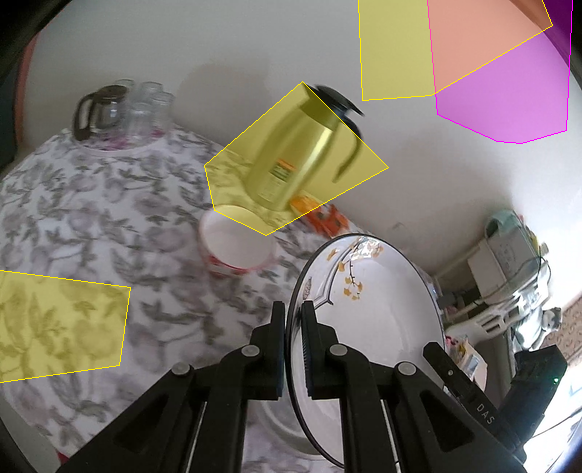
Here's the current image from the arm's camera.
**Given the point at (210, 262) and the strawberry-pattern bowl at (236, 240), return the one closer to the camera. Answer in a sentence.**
The point at (210, 262) is in front.

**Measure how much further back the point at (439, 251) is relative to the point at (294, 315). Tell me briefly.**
Close to 61.9 centimeters.

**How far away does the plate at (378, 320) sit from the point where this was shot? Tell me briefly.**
18.2 centimeters.

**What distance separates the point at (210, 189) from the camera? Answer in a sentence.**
I'd estimate 41.8 centimeters.

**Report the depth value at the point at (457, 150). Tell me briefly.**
Close to 46.2 centimeters.

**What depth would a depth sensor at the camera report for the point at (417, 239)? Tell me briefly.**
Maybe 70.6 centimeters.

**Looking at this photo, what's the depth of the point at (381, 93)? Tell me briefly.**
40.7 centimeters.

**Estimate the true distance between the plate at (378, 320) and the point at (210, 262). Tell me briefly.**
Around 21.9 centimeters.

